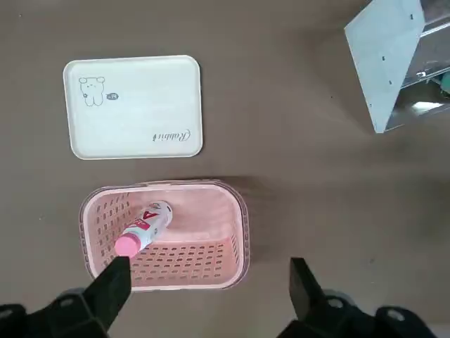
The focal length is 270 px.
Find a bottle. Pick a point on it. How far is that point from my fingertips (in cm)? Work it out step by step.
Where the fingertips would meet: pixel (211, 261), depth ≈ 15.6 cm
Bottle: pixel (144, 228), depth ≈ 49.6 cm
Forward = object depth − fingertip depth = 49.6 − 15.6 = 34.0 cm
Right of the fingertips ≈ -14.1 cm
Down from the fingertips ≈ 5.1 cm
Total distance = √(forward² + right² + down²) = √(34.0² + (-14.1)² + 5.1²) = 37.2 cm
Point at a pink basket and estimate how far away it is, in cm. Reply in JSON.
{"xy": [240, 233], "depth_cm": 47.0}
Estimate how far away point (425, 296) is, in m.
0.658
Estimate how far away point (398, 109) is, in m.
0.558
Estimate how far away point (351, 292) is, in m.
0.664
